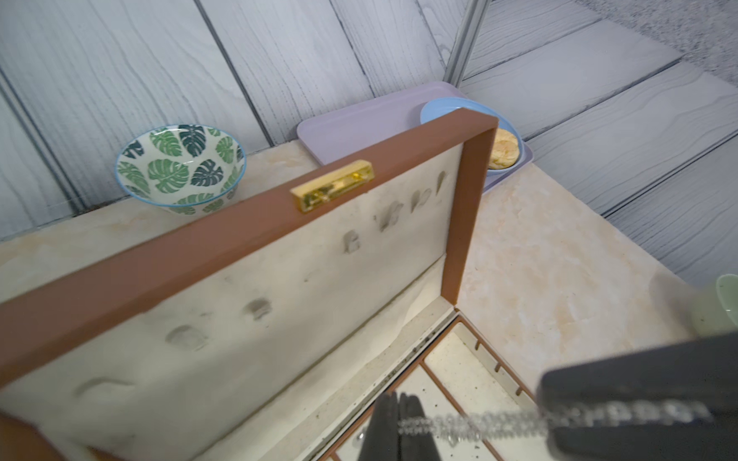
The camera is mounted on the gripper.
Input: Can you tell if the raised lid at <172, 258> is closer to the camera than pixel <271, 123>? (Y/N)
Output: Y
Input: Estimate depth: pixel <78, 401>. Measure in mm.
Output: 89 millimetres
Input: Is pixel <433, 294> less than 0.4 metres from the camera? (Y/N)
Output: Y
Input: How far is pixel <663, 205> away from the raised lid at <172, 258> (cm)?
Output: 67.3 centimetres
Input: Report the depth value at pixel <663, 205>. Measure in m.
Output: 0.450 metres
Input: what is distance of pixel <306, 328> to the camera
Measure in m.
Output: 0.154 metres
